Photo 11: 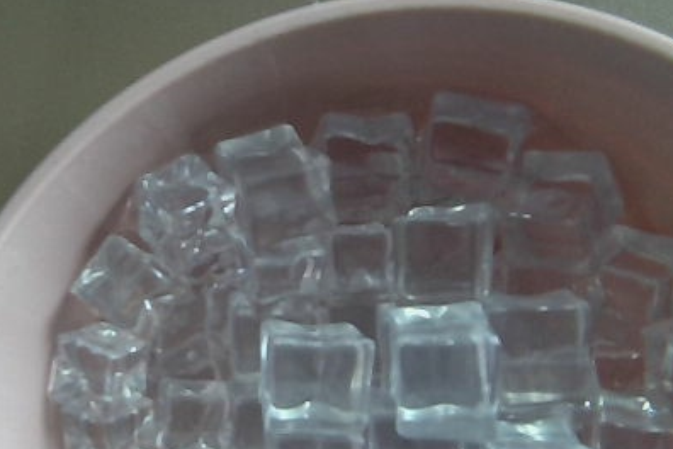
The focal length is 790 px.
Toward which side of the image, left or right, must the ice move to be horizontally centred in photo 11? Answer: Left
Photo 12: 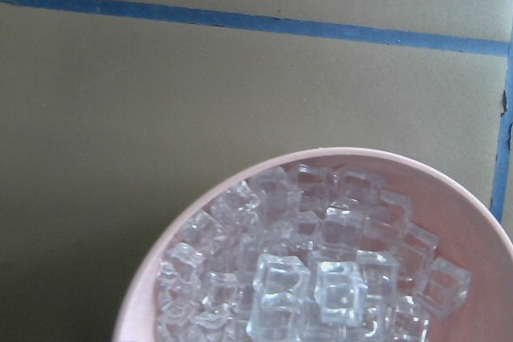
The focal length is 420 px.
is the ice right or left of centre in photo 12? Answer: Right
